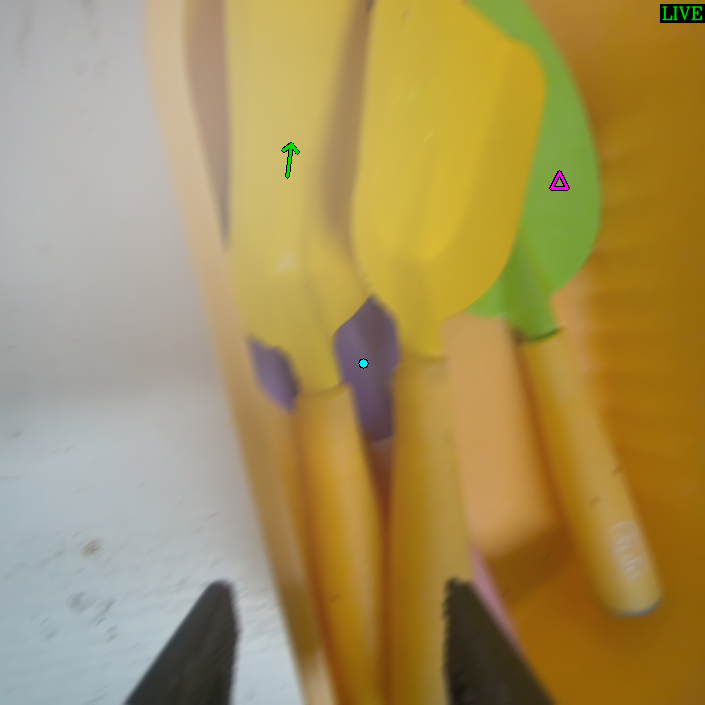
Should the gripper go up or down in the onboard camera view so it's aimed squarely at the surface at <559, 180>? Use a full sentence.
In the wrist camera frame, the gripper points at the surface at <559, 180> by going up.
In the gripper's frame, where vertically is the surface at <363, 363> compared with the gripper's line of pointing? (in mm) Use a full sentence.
In the end effector frame, the vertical misalignment between the approach axis and the surface at <363, 363> is 16mm up.
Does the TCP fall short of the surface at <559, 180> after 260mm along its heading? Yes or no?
no
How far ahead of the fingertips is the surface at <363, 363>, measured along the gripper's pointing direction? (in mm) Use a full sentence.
Depth-wise, along the approach, the surface at <363, 363> lies in front of the fingers by 65mm.
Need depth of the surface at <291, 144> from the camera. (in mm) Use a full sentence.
The surface at <291, 144> has a depth from the camera of 122mm.
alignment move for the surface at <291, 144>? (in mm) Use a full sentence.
Getting the TCP in line with the surface at <291, 144> takes 15mm left and 76mm up.
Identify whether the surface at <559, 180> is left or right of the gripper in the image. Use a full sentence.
Relative to the end effector, the surface at <559, 180> falls on the right.
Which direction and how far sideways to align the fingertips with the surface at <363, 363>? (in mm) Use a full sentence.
The left/right displacement of the surface at <363, 363> relative to the tool tip is 4mm right.
